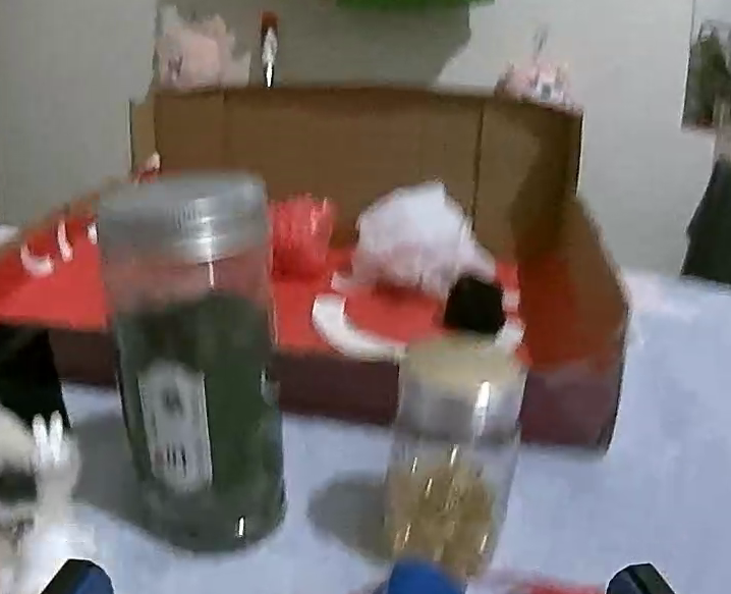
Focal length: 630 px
The camera sees pixel (489,182) at a depth of forty-nine centimetres.
In camera coordinates, pixel (131,546) has a depth of twenty-one centimetres.
The distance from pixel (489,182) to pixel (131,546) is thirty-eight centimetres.
The nearer to the camera, of pixel (113,451) and pixel (483,215), is pixel (113,451).
The z-distance from the camera to pixel (99,117) is one hundred forty-five centimetres.
